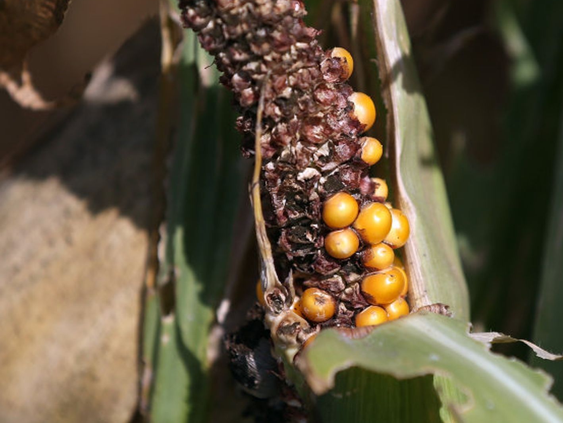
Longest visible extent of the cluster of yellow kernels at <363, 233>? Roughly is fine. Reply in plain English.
About 0.05 m, I think.
